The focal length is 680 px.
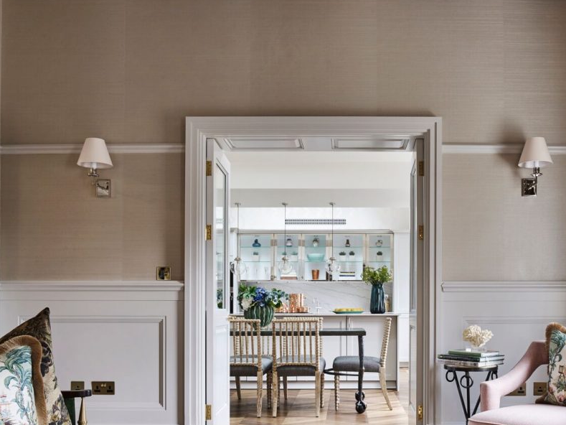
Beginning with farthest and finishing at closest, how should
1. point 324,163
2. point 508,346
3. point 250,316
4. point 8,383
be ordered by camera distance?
1. point 324,163
2. point 250,316
3. point 508,346
4. point 8,383

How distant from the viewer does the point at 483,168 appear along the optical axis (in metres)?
4.17

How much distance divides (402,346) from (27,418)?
7413 millimetres

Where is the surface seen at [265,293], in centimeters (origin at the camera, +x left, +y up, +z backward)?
(17, -79, -659)

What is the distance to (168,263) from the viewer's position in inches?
167

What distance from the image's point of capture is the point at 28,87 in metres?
4.41

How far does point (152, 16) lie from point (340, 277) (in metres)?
6.56

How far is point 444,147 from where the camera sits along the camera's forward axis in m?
4.18

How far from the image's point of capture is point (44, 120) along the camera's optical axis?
438 centimetres

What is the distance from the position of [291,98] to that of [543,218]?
1.72 m

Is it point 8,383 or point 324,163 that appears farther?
point 324,163

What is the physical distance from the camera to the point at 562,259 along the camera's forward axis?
410 centimetres

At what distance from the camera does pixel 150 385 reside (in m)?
4.18

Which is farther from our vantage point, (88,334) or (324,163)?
(324,163)

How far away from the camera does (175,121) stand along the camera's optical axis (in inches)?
170

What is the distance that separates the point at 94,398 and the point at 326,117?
2.23 m

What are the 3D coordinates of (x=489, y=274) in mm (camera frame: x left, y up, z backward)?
(-1273, -382, -4112)

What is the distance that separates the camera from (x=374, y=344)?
8.04 meters

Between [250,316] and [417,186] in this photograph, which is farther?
[250,316]

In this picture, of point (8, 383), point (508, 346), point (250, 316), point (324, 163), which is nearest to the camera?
point (8, 383)

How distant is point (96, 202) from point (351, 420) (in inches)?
109

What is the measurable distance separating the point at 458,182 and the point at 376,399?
3.29 meters

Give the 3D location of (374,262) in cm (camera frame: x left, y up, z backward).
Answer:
(-142, -78, -1045)
